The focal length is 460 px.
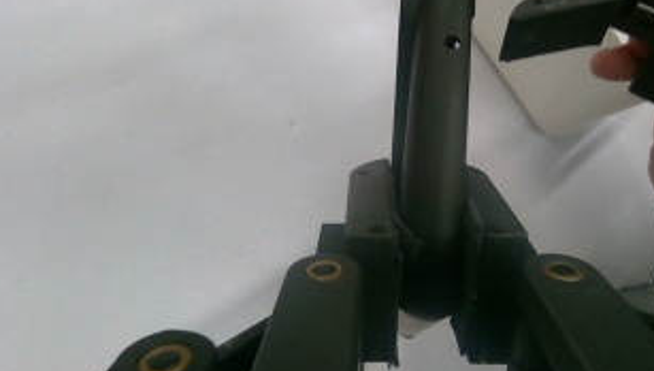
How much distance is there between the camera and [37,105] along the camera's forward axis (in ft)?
0.772

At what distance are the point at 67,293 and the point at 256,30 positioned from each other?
175 millimetres

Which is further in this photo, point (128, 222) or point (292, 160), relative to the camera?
point (292, 160)

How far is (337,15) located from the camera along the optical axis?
0.309 metres

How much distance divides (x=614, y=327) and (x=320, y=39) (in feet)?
0.891

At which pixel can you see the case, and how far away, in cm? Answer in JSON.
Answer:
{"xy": [437, 99], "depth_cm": 9.2}

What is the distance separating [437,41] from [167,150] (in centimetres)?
18.8

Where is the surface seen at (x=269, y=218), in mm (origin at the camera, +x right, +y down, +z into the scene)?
(-31, 18, 258)

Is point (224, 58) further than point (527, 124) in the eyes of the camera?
No

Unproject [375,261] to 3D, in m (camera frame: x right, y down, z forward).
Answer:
(0.008, 0.013, 0.077)

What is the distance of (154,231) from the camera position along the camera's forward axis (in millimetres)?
237

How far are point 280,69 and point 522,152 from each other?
18.6 cm

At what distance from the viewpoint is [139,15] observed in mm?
265

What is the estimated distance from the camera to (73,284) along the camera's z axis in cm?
22.0

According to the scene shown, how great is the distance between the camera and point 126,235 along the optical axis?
232 millimetres

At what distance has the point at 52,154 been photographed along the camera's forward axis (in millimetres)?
231

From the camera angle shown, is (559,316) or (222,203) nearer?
(559,316)

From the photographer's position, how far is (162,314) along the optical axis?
22.8 centimetres
